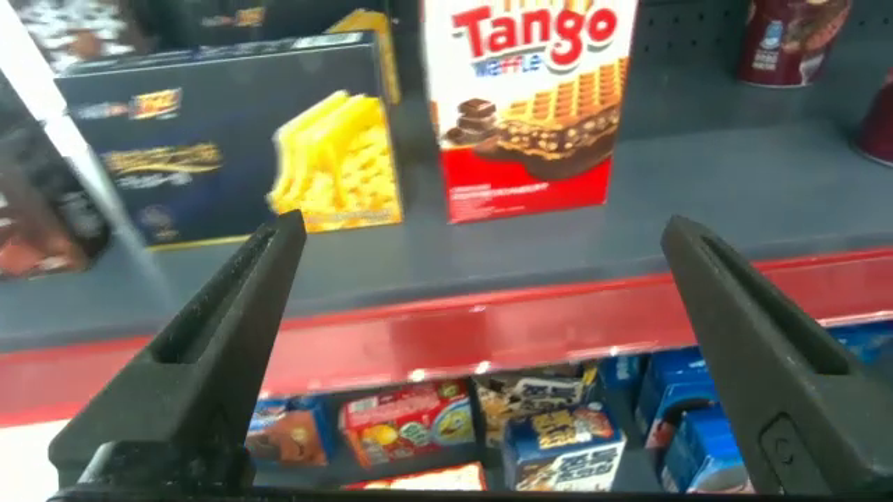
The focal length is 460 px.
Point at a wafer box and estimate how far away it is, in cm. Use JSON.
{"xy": [530, 103], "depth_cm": 23.7}
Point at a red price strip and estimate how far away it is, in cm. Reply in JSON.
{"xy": [461, 335], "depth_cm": 23.5}
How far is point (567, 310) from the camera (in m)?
0.236
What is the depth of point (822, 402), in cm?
7.0
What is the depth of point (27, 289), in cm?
27.3
